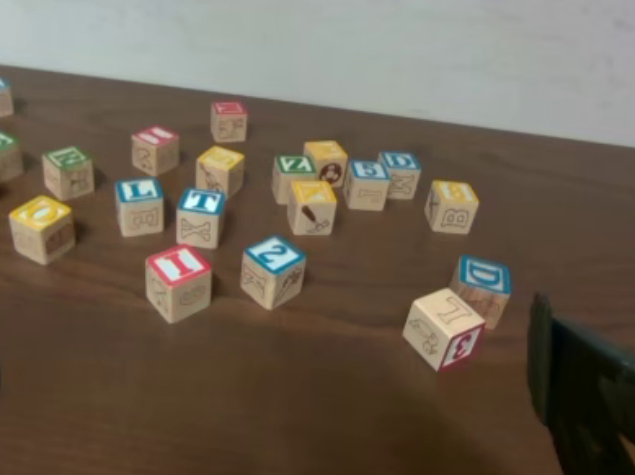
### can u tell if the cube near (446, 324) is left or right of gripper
right

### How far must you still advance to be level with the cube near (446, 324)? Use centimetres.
16.6

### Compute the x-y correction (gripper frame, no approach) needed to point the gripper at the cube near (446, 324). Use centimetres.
right: 10.5 and down: 12.5

